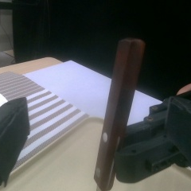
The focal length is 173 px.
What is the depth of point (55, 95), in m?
0.41
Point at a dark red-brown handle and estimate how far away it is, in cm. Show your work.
Position in the image: (118, 115)
Opposite edges: (106, 112), (128, 116)
Size in the image = sqrt((128 - 106)^2 + (116 - 112)^2) = 22 px
Physical size ≈ 1.4 cm
Distance from the camera = focal length * physical size / size in the image = 173 * 1.4 / 22 = 11.0 cm
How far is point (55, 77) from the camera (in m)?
0.49
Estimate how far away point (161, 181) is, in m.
0.26
